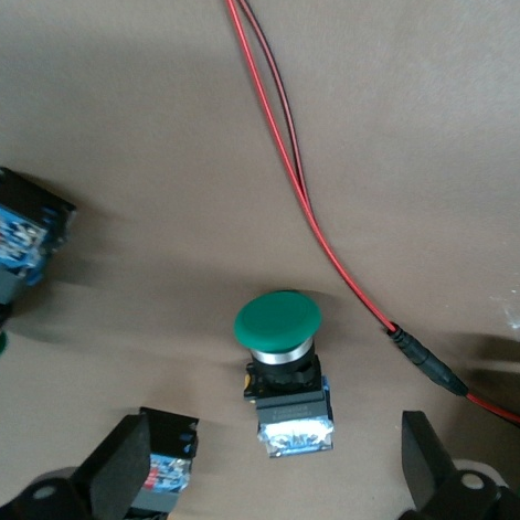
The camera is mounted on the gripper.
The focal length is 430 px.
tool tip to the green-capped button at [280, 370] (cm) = 2.8
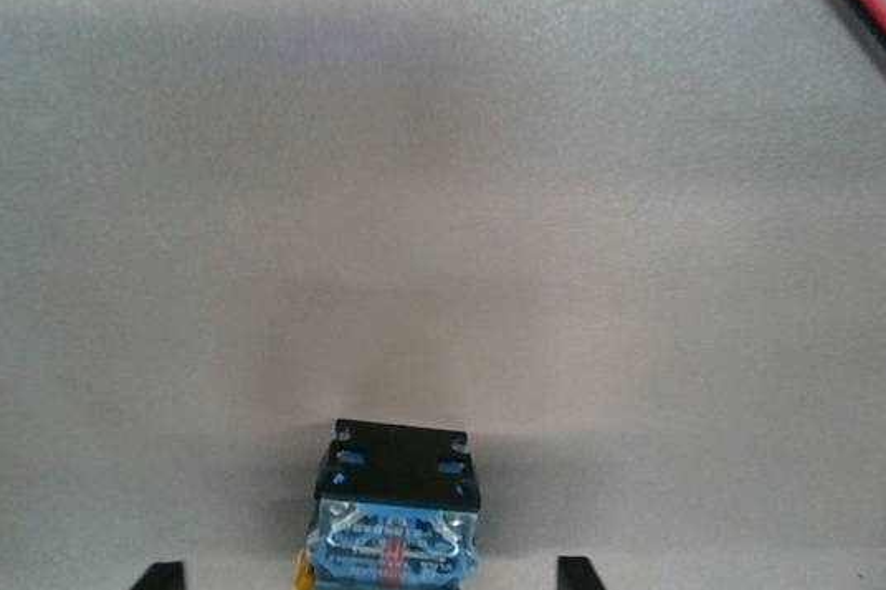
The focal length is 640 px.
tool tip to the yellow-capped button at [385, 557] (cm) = 3.1
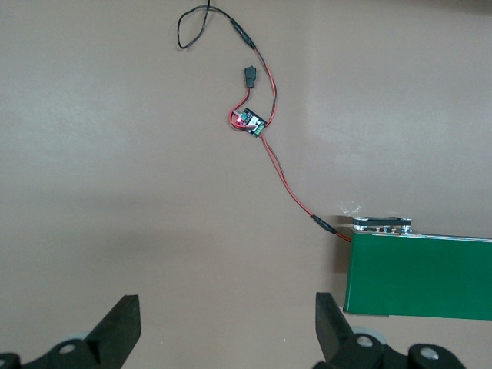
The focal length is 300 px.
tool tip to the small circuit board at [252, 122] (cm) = 44.2
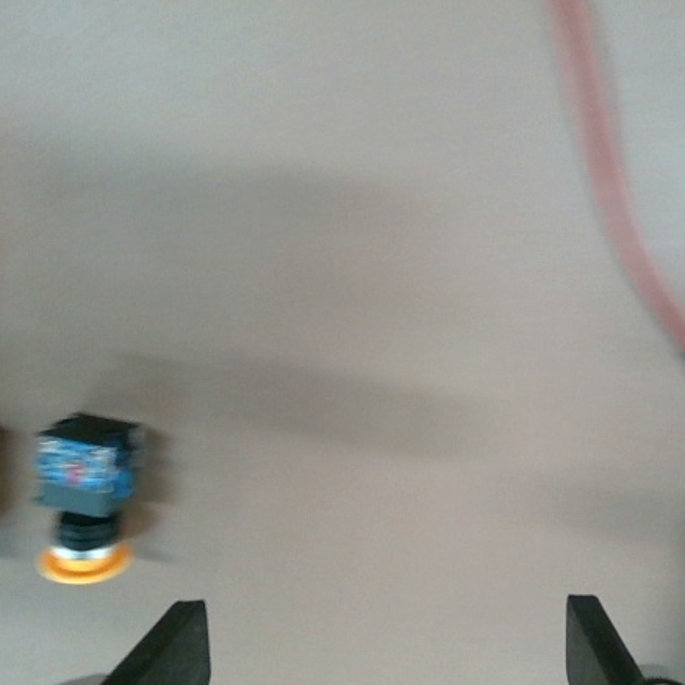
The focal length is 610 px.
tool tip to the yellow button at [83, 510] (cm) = 20.0
